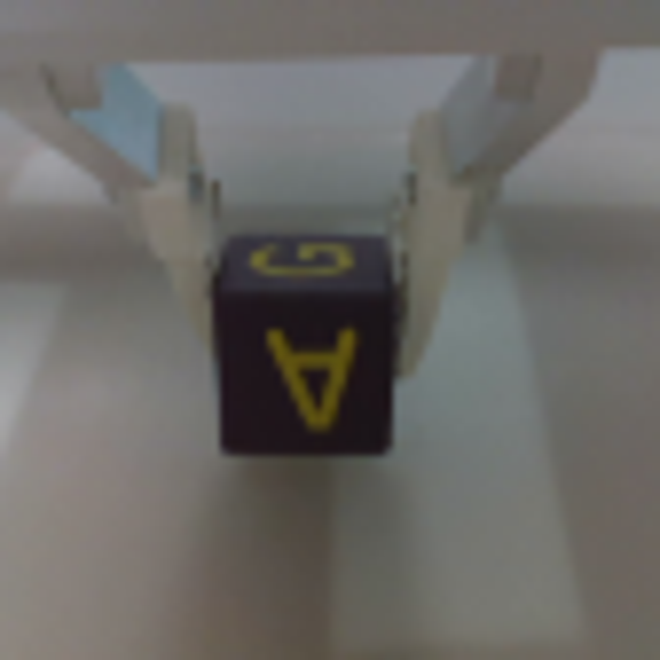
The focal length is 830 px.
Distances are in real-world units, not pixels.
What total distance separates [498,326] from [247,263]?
0.259 feet

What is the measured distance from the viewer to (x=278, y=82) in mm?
275

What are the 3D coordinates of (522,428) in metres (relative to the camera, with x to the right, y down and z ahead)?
(0.042, 0.022, 0.189)

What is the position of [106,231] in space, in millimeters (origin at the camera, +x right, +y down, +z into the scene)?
(-69, -30, 247)

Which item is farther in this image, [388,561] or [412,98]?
[412,98]

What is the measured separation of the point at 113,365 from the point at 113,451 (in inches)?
1.10

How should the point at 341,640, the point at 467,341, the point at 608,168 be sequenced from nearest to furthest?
1. the point at 341,640
2. the point at 467,341
3. the point at 608,168

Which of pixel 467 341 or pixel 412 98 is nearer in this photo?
pixel 467 341

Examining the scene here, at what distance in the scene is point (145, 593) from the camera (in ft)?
0.526

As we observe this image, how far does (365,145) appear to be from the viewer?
279 mm

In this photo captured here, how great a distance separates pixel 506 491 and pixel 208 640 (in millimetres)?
68

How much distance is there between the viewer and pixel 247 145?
280 mm

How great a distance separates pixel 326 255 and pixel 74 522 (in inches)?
3.00

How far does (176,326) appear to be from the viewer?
0.216 m

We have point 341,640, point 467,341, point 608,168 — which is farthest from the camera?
point 608,168

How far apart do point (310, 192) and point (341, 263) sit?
0.100 metres

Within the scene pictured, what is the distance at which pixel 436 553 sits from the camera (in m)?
0.166

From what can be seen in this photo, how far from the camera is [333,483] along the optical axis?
0.179m

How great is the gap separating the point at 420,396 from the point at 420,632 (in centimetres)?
5.9

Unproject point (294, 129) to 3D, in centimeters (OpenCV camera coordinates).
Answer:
(-1.5, -6.9, 28.4)

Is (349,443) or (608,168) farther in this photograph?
(608,168)

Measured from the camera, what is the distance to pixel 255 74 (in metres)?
0.272

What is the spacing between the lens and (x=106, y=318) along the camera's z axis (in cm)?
21.9
